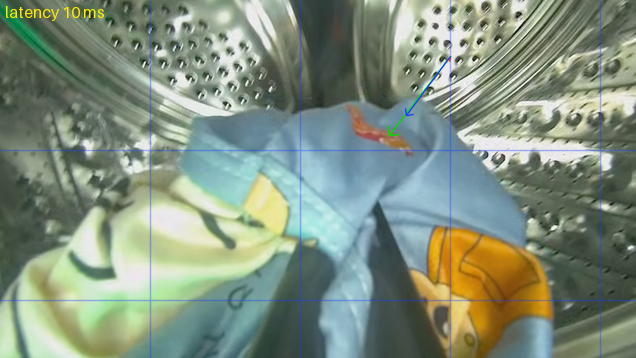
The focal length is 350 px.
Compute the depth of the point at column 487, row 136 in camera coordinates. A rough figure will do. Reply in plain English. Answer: Somewhere near 301 millimeters.
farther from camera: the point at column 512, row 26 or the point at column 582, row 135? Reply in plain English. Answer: Farther: the point at column 512, row 26
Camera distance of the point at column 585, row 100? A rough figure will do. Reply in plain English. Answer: Somewhere near 236 millimeters.
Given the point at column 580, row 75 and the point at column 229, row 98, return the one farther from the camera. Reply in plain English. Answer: Probably the point at column 229, row 98.
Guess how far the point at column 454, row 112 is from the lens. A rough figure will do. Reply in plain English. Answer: Around 323 millimeters.
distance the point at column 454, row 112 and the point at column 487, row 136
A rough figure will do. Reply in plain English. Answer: My estimate is 40 millimeters.
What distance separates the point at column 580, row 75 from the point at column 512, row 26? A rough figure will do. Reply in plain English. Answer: That's roughly 75 millimeters.
